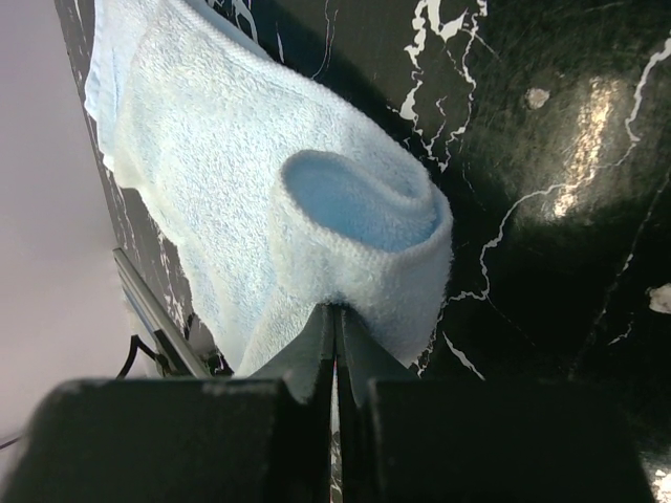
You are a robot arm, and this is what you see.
(1) Is pixel (354, 375) located more distant from the camera compared to pixel (416, 263)? (yes/no)
Solution: No
(2) Is pixel (25, 132) at a shallower depth than pixel (68, 368)? (yes/no)
Solution: Yes
(3) depth check: pixel (476, 362) vs pixel (578, 63), which is farther
Solution: Pixel (476, 362) is the more distant one.
